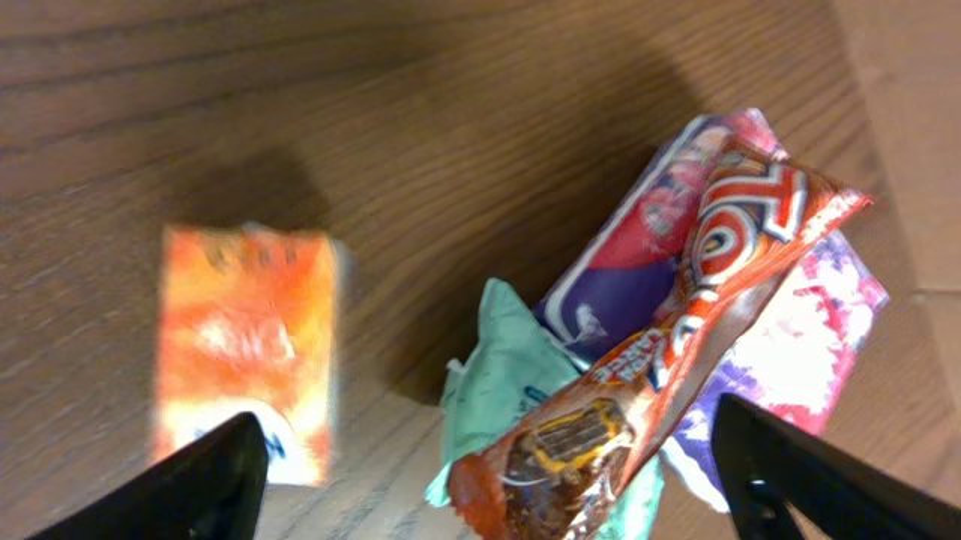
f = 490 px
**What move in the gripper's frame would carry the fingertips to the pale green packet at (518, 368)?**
0.015 m right, 0.035 m down, 0.074 m forward

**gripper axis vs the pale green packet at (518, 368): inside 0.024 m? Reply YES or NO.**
NO

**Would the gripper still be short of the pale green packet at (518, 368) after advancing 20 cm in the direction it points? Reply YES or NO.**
NO

